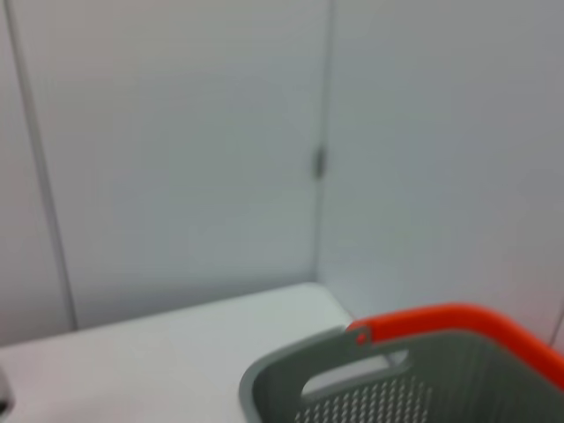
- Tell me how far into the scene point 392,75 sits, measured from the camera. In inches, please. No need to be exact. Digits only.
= 24
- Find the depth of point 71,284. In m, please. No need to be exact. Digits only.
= 0.73
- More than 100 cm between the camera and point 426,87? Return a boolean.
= False
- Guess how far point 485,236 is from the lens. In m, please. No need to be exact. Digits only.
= 0.52
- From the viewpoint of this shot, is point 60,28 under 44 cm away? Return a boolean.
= False
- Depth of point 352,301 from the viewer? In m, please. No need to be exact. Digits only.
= 0.78
